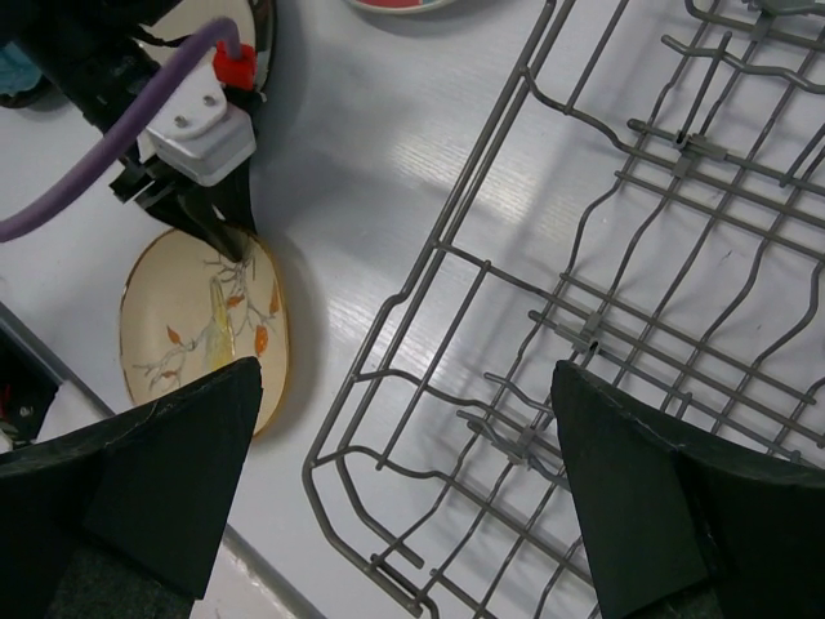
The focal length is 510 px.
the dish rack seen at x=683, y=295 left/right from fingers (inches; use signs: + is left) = -6.2
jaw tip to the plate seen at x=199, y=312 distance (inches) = 14.1
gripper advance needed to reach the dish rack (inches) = 4.4
